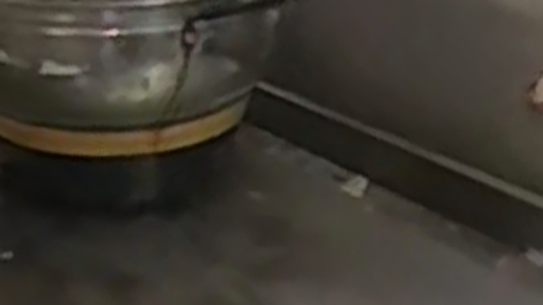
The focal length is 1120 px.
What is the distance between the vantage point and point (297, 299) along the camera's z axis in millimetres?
772

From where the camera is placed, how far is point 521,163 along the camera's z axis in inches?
34.35

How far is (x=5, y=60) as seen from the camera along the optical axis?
0.750 m

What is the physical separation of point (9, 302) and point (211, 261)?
147 millimetres

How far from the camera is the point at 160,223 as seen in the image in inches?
32.94

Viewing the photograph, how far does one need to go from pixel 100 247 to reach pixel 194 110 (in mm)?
122

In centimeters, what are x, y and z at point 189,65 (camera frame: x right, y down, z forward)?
(-5.6, -5.9, 76.0)

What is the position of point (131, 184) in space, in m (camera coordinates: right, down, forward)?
(-0.109, 0.025, 0.862)

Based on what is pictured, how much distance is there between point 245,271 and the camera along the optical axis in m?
0.798

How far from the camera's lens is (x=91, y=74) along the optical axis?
2.524 ft

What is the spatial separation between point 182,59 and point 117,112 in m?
0.067

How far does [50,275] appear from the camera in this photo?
0.792 meters

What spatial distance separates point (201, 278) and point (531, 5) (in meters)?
0.304

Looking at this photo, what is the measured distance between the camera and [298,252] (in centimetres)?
81.8

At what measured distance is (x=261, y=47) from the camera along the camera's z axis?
2.609 ft

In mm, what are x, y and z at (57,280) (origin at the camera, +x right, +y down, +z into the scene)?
(-153, 91, 786)

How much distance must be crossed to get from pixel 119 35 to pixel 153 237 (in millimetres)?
154
